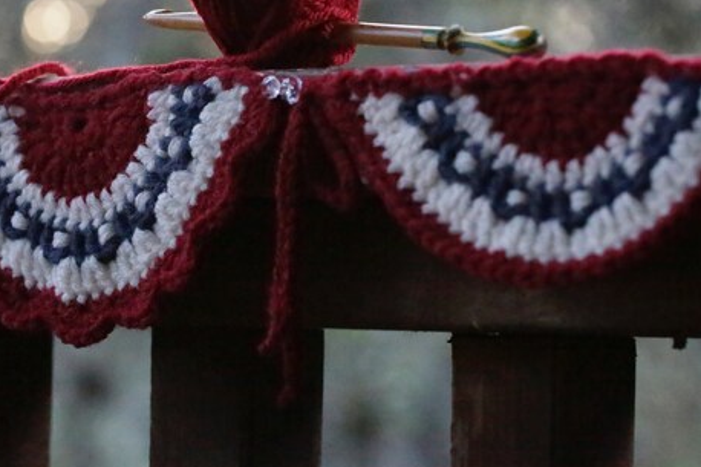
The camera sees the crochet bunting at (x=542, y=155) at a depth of 69 cm.
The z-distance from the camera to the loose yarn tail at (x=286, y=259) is 74 cm.
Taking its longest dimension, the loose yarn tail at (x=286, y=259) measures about 11 cm.
